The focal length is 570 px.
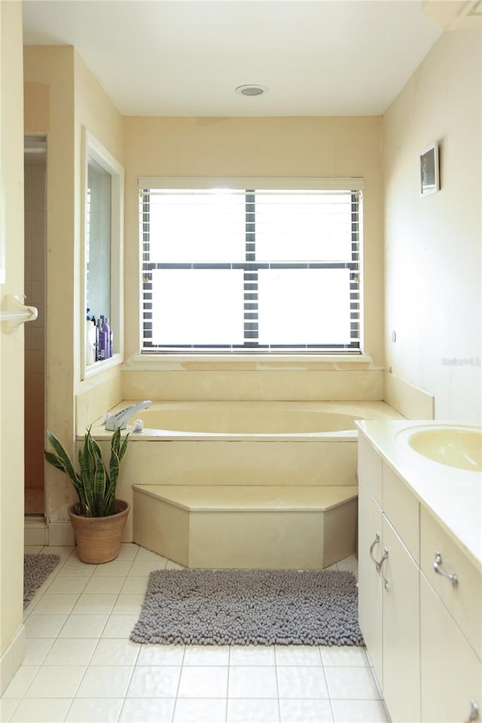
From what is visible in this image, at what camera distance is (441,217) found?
2621 millimetres

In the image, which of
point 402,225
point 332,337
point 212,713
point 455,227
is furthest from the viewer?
point 332,337

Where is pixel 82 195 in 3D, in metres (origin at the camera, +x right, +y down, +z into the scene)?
(-0.82, -0.86, 2.92)

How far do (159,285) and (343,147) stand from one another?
60.3 inches

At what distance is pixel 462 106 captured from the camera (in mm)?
2338

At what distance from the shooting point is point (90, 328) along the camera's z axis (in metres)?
3.17

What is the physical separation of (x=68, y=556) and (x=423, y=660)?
78.1 inches

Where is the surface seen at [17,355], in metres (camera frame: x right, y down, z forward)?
(-0.74, -0.02, 1.87)

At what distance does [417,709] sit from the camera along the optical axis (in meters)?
1.25

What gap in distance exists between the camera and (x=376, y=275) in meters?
3.79

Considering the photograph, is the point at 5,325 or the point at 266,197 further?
the point at 266,197

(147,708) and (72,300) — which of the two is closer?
(147,708)

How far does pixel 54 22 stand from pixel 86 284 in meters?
1.22

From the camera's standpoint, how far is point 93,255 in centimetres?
339

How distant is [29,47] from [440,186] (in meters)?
2.10

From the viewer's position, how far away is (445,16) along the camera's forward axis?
159 cm

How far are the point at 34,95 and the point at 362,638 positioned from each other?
283cm

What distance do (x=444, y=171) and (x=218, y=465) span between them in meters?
1.76

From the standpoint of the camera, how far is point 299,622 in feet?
6.91

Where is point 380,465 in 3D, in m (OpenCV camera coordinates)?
(0.40, 0.30, 1.62)

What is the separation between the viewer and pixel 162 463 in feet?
9.38

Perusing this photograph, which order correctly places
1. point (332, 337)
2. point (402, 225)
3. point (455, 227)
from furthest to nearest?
point (332, 337)
point (402, 225)
point (455, 227)

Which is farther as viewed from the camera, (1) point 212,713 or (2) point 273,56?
(2) point 273,56
